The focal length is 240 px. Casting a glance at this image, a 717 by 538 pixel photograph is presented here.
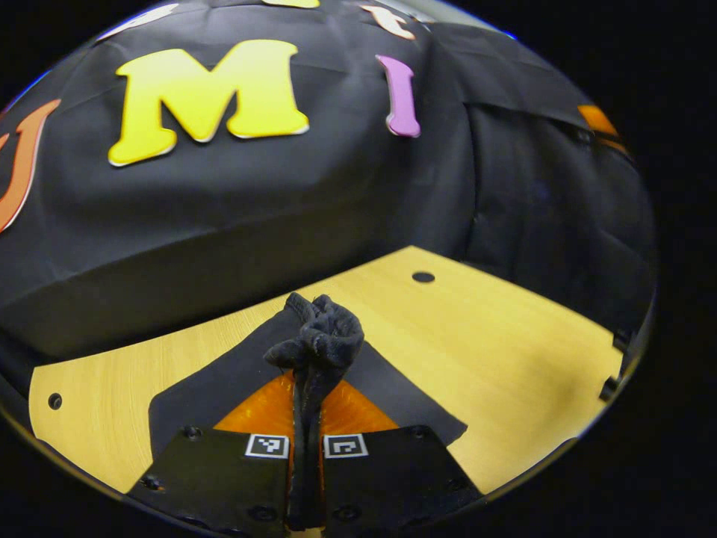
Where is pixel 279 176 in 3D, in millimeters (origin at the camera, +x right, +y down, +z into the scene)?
(-140, -198, 399)

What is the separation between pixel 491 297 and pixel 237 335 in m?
0.510

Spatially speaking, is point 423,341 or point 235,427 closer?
point 235,427

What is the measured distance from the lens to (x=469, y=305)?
43.8 centimetres

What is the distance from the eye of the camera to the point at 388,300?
18.21 inches

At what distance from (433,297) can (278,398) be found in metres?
0.418

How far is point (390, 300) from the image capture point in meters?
0.462

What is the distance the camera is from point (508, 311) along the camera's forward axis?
1.344 feet

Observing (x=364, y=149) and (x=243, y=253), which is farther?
(x=364, y=149)

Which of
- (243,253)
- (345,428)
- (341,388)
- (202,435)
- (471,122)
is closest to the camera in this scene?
(202,435)

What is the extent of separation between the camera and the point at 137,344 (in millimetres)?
296

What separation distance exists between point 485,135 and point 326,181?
0.806 m

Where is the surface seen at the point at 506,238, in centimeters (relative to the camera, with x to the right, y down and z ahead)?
(61.6, -13.9, 84.7)

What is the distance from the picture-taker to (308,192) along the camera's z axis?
45.4cm

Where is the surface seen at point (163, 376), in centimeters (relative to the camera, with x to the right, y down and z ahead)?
(-29.7, 19.6, 24.5)

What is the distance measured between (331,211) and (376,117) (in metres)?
0.306

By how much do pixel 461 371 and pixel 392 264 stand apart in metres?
0.368

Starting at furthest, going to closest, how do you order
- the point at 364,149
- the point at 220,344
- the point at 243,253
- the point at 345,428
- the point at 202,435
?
the point at 364,149 > the point at 243,253 > the point at 220,344 > the point at 345,428 > the point at 202,435

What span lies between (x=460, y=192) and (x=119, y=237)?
1024 mm

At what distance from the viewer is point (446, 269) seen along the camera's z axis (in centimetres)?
57.9

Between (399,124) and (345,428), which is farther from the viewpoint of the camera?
(399,124)

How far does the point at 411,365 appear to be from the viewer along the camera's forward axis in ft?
1.021

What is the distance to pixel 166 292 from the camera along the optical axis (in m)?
0.330
